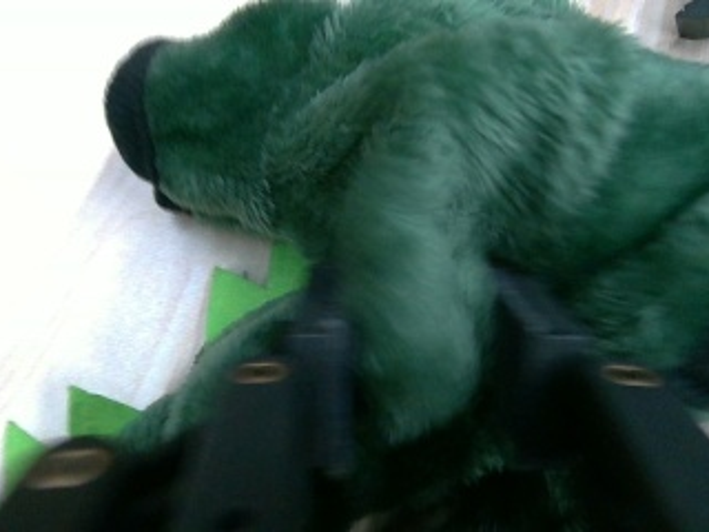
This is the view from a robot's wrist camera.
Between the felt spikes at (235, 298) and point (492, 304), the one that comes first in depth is point (492, 304).
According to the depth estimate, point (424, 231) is 8 centimeters from the camera.
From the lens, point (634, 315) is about 9 centimeters away.
